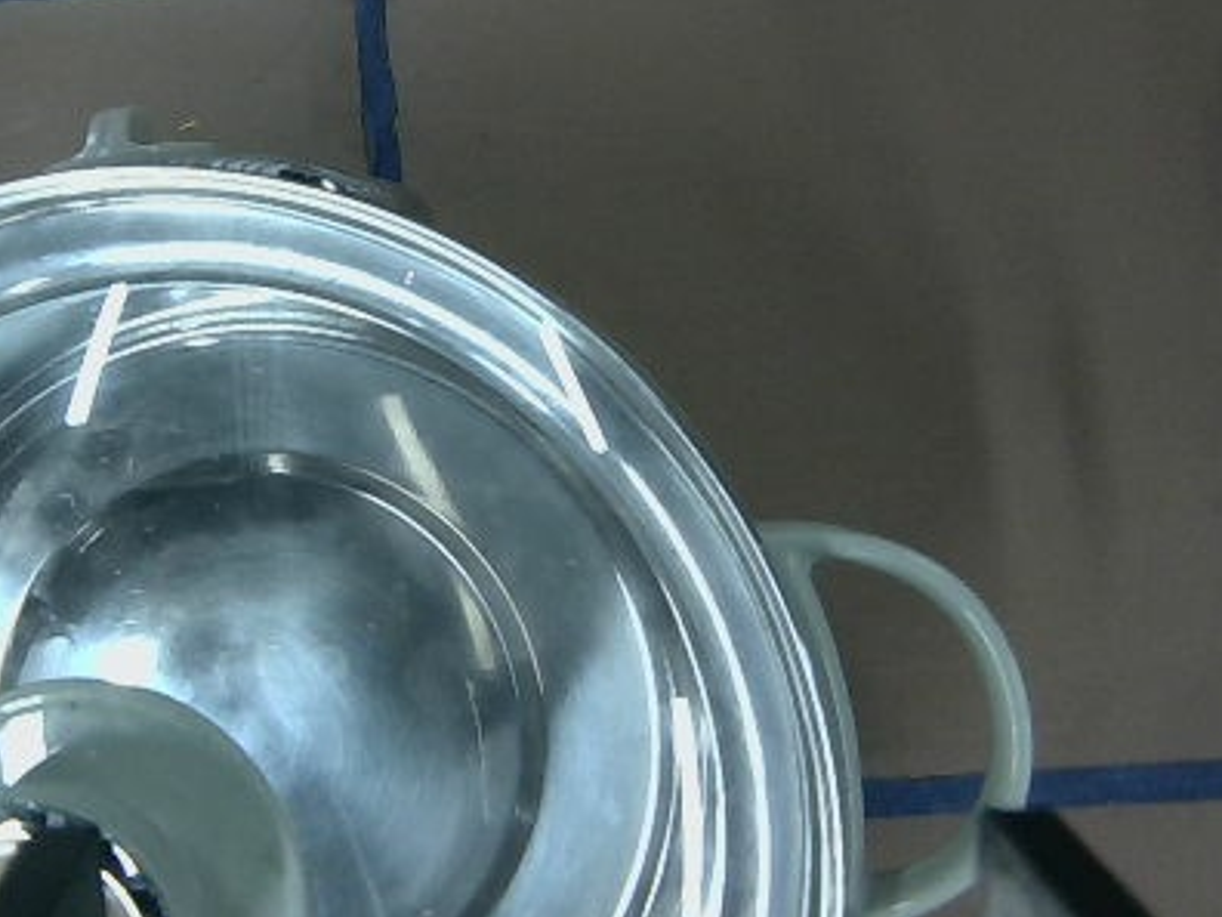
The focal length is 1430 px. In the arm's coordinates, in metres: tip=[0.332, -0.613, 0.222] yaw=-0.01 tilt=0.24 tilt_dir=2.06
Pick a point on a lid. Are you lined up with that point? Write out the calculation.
Lid: pixel (390, 486)
Where the gripper would land: (569, 675)
Error right in the image ≈ -0.040 m
Error up in the image ≈ 0.043 m
Image right, in the arm's axes = (cos(yaw), sin(yaw)) = (cos(-0.01), sin(-0.01)) = (1.000, -0.010)
Image up, in the arm's axes = (-sin(yaw), cos(yaw)) = (0.010, 1.000)
Move = error right · image right + error up · image up = -0.040 · (1.000, -0.010) + 0.043 · (0.010, 1.000) = (-0.040, 0.043) m
Target = tip + move = (0.332, -0.613) + (-0.040, 0.043) = (0.292, -0.570) m
Length of the move = √((-0.040)² + 0.043²) = 0.059 m
Lined up (within 0.02 m)? 0.059 ≥ 0.02, so no
